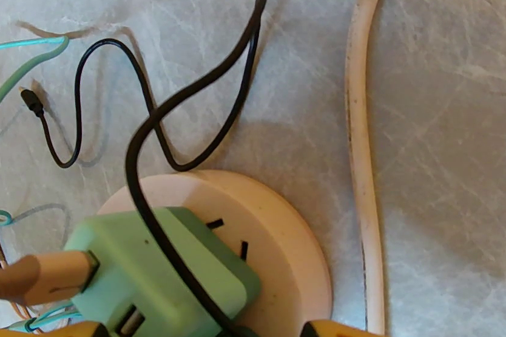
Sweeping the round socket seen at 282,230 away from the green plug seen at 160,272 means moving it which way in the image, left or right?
right
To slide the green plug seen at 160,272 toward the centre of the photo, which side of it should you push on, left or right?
left
